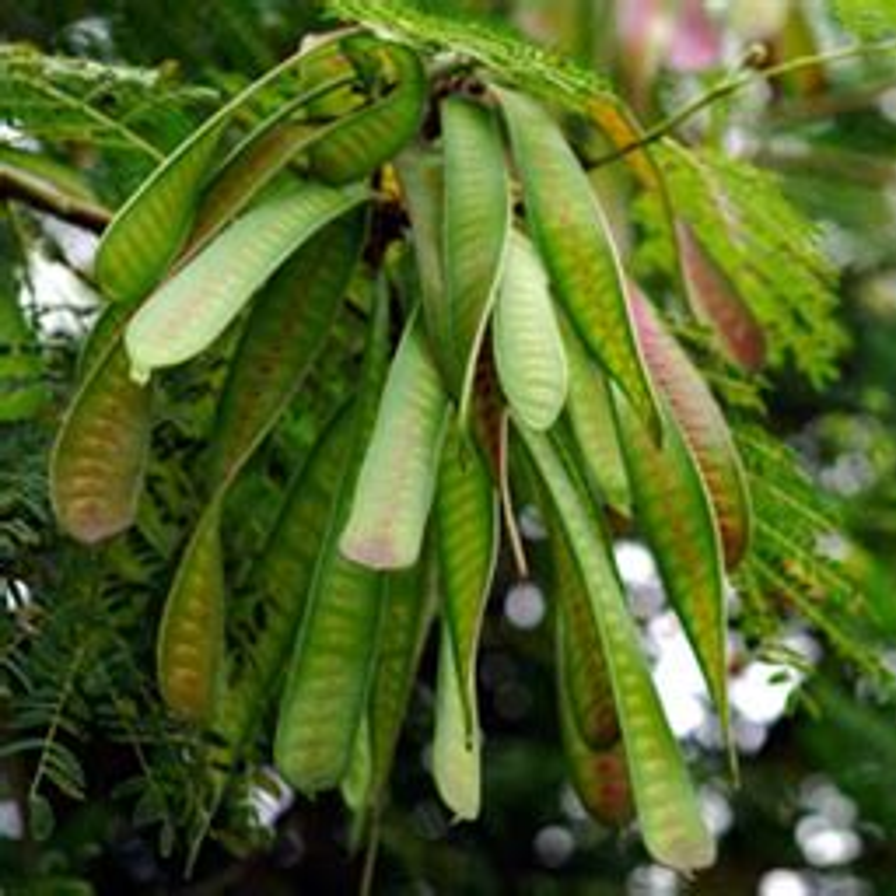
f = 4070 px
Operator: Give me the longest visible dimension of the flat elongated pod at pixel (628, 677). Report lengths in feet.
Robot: around 0.5 feet
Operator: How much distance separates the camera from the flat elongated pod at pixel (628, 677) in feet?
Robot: around 4.2 feet
